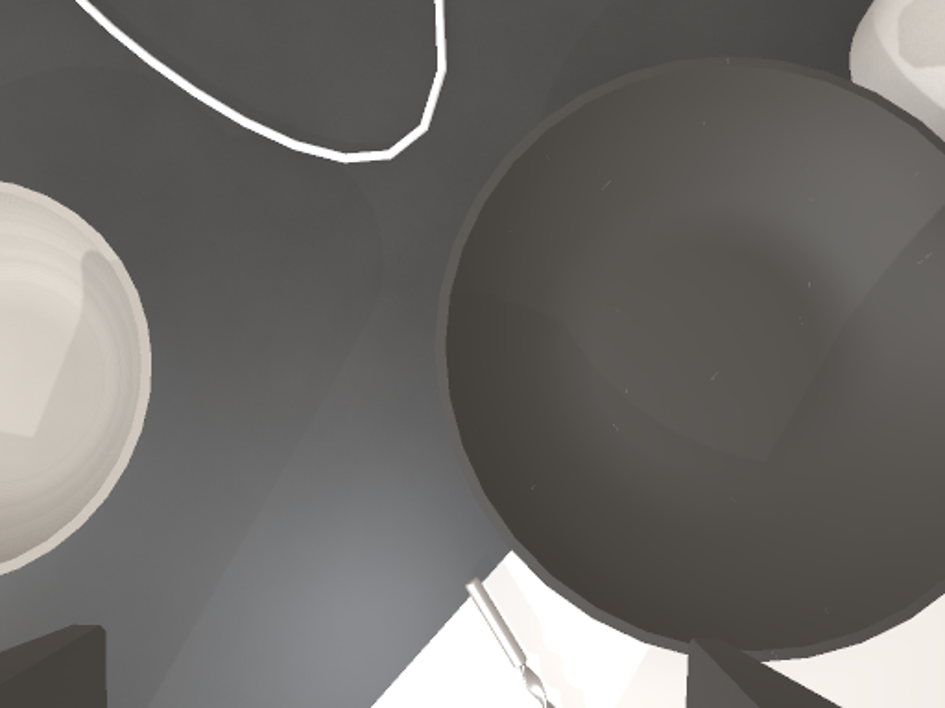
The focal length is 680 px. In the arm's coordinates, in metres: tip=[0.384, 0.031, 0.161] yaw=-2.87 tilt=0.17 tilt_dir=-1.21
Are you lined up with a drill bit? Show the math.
Drill bit: at (506, 638)
Going straight down, the gripper lands at: (439, 545)
Offset right in the image ≈ 0.022 m
Offset up in the image ≈ -0.027 m
Image right, in the arm's axes = (cos(yaw), sin(yaw)) = (cos(-2.87), sin(-2.87)) = (-0.963, -0.268)
Image up, in the arm's axes = (-sin(yaw), cos(yaw)) = (0.268, -0.963)
Move = offset right × image right + offset up × image up = 0.022 × (-0.963, -0.268) + (-0.027) × (0.268, -0.963) = (-0.028, 0.020) m
Goal = tip + move = (0.384, 0.031) + (-0.028, 0.020) = (0.356, 0.051) m
Length of the move = √((-0.028)² + 0.020²) = 0.034 m
Lined up (within 0.02 m)? 0.034 ≥ 0.02, so no
